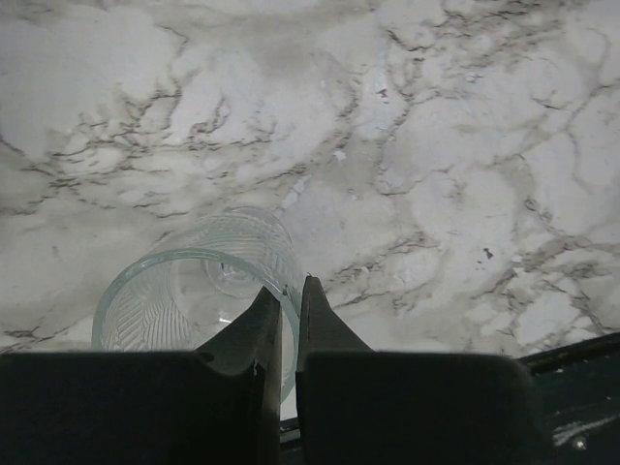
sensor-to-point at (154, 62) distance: 20.6 centimeters
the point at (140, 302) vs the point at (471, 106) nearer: the point at (140, 302)
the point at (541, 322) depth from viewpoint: 29.9 centimeters
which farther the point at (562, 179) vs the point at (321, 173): the point at (562, 179)
